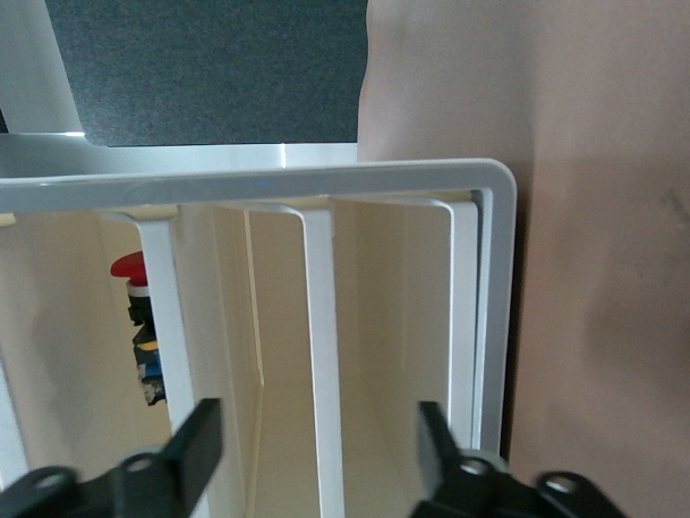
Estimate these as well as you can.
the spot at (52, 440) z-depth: 197 mm
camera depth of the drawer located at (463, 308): 203 mm
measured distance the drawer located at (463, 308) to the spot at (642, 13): 125 mm
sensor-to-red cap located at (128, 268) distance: 210 mm
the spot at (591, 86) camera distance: 149 mm
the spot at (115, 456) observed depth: 260 mm
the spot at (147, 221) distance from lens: 176 mm
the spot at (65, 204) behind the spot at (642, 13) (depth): 35 mm
